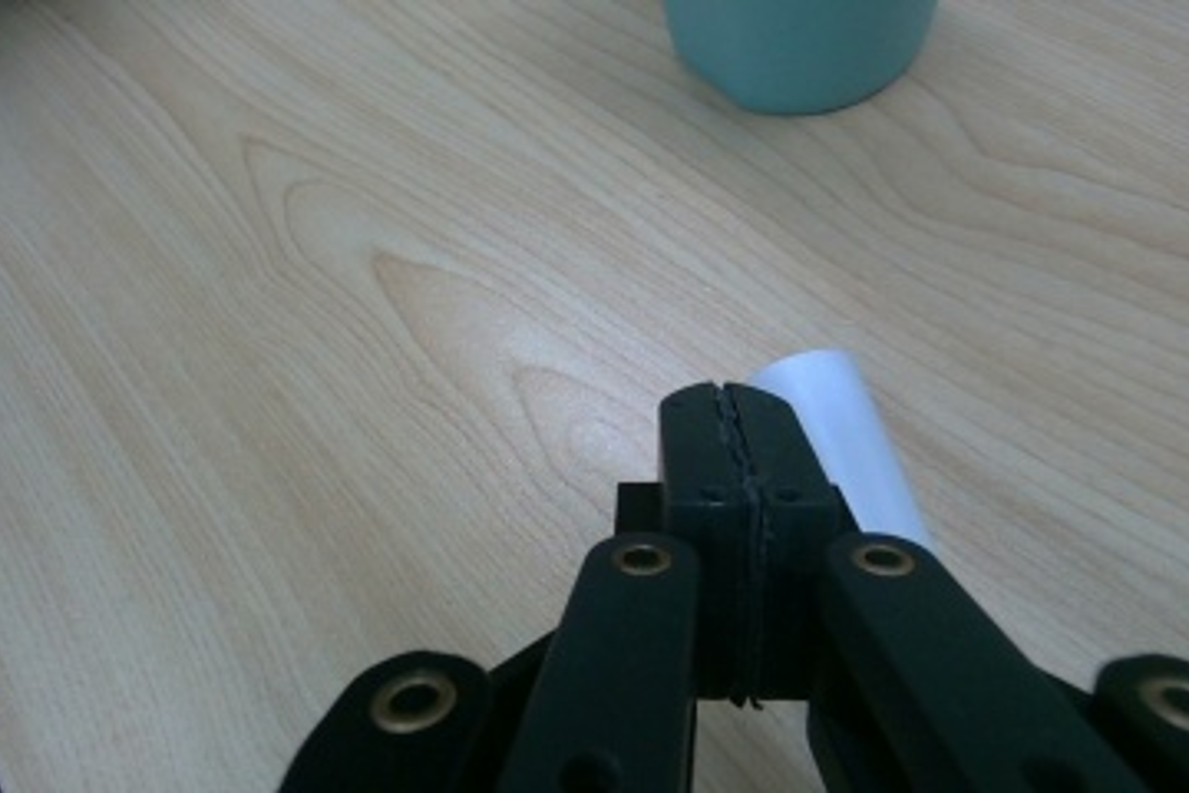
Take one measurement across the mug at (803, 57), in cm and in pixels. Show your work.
Physical size ≈ 6.2 cm
Endpoints: (682, 57), (913, 57)
Apparent size = 913 − 682 = 231 px
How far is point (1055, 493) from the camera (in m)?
0.140
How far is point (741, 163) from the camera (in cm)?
18.8
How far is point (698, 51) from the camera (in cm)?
19.3
